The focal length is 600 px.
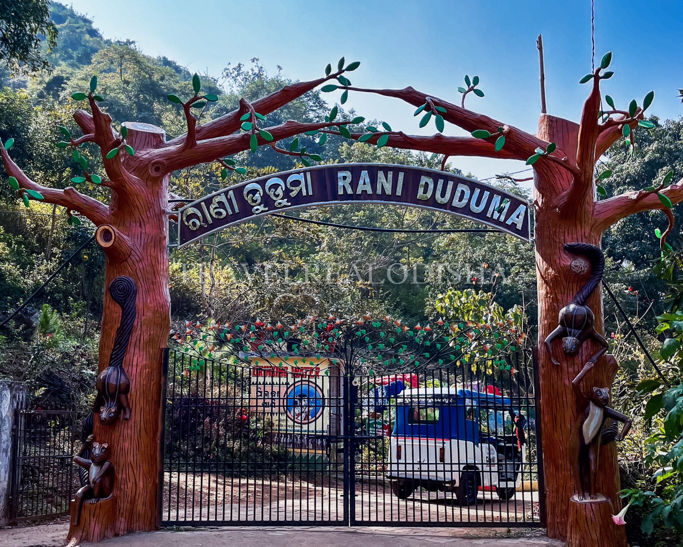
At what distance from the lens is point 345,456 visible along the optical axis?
6.23 m

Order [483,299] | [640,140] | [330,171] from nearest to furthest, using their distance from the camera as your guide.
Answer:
[330,171] → [483,299] → [640,140]

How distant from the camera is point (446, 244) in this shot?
2320 cm

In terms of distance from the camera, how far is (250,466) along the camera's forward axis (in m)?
12.2

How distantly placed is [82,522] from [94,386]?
242 inches

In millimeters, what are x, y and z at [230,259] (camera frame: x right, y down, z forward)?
(-3843, -472, 20859)

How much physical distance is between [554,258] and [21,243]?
16329 millimetres

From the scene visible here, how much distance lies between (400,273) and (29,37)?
14.1 meters

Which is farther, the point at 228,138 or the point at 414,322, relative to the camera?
the point at 414,322

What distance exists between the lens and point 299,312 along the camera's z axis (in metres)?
17.8

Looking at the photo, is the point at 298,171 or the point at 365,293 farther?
the point at 365,293

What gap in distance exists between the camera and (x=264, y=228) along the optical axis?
19984mm

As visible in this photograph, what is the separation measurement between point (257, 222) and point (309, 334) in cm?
734

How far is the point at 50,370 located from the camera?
36.7 ft

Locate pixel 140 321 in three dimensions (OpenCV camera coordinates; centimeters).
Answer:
(-211, 50, 634)

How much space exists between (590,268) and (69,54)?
53.7 m

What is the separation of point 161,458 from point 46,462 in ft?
12.3

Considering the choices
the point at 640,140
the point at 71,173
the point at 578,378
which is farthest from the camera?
the point at 640,140

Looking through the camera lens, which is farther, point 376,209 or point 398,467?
point 376,209

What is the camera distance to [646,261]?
20.0 metres

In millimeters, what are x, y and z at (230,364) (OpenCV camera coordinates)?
(-1148, 940, 6230)

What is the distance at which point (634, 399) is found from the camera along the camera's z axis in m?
7.73

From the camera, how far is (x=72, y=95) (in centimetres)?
575
